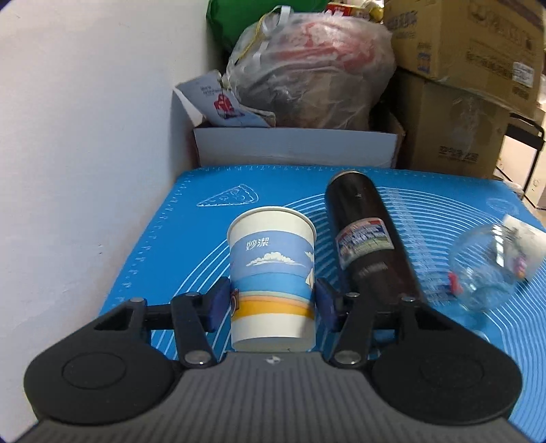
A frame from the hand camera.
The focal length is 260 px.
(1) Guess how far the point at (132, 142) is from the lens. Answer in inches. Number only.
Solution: 11.2
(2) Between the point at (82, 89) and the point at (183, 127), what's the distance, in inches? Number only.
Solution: 10.0
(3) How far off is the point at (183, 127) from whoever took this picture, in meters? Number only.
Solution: 0.427
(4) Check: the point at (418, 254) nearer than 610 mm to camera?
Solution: Yes
